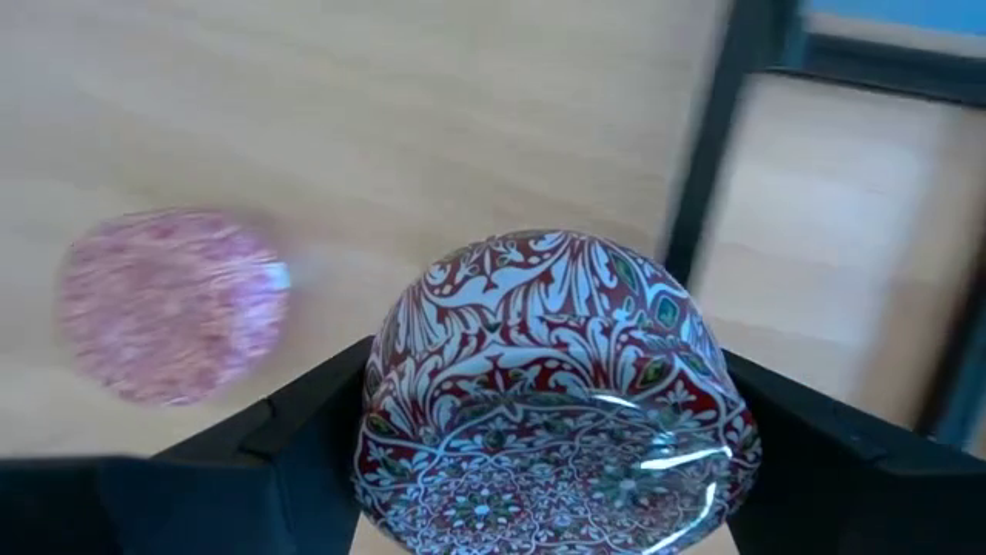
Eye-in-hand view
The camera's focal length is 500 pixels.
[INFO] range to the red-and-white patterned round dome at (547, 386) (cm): 6.8
